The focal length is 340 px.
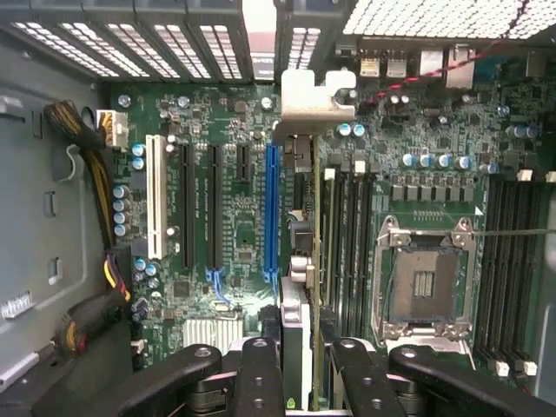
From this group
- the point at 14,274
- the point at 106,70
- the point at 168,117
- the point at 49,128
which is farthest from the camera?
the point at 168,117

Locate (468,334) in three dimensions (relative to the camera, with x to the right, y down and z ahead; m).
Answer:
(0.149, 0.095, 0.264)

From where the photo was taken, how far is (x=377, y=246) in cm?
25.4

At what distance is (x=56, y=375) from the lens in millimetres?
166

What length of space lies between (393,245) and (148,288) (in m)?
0.184

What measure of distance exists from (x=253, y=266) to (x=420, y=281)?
12.8 centimetres

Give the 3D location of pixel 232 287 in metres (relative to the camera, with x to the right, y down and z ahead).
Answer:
(-0.034, 0.056, 0.257)

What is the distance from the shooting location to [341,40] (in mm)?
209

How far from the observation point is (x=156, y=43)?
0.166 metres

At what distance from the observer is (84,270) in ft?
0.743

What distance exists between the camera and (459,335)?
0.260 metres

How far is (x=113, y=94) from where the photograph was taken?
240 millimetres

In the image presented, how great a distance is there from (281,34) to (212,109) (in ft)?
0.328

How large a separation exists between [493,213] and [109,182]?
0.915ft

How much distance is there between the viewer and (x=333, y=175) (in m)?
0.229

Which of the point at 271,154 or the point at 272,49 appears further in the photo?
the point at 271,154

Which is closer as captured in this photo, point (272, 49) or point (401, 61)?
point (272, 49)

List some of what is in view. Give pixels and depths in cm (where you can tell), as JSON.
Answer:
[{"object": "gpu", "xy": [301, 261]}, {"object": "silvery bent metal bracket", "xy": [308, 99], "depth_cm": 11.6}, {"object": "CPU socket", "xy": [426, 278], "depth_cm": 25.8}]
